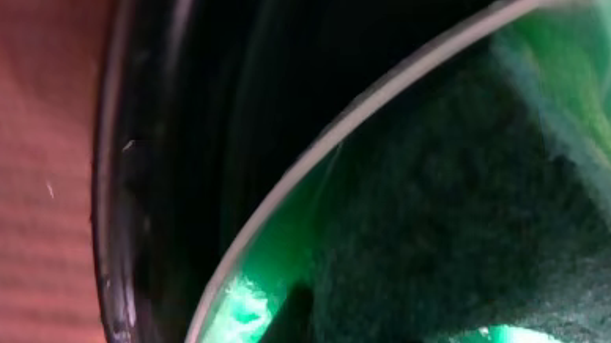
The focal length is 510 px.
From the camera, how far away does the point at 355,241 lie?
0.08m

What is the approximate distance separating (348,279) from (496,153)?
0.03 m

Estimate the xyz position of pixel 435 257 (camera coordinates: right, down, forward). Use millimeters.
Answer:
(21, 14, 83)

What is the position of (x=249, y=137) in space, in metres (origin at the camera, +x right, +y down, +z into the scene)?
(-0.009, -0.006, 0.086)

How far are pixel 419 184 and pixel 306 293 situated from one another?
0.087ft

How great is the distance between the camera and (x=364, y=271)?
0.08 metres

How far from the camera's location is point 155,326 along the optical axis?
0.10 metres

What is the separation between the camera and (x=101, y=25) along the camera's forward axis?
0.08 m

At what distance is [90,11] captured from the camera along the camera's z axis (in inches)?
2.92

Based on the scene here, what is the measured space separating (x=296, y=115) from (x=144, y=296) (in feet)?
0.14

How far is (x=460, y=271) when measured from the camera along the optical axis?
8.4cm

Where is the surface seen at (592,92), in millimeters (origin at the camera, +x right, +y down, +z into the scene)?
(51, -14, 85)

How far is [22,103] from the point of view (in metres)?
0.08

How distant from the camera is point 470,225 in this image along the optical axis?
0.272ft

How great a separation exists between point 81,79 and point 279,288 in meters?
0.05

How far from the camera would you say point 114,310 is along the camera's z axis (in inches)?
3.88

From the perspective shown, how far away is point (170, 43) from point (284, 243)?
1.51 inches

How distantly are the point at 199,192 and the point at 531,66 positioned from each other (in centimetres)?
5.9

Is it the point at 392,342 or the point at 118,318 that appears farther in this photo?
the point at 118,318
